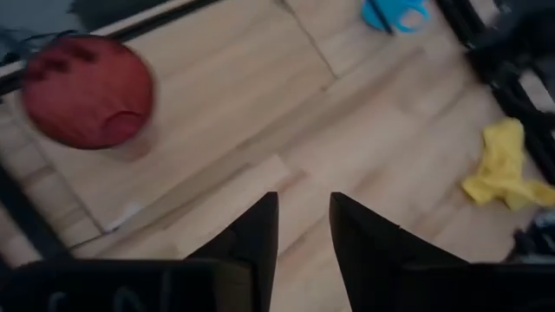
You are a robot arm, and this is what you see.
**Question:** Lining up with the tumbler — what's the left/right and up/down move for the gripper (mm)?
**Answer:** Left: 155mm, up: 32mm

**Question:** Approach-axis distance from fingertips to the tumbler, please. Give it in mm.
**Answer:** 116mm

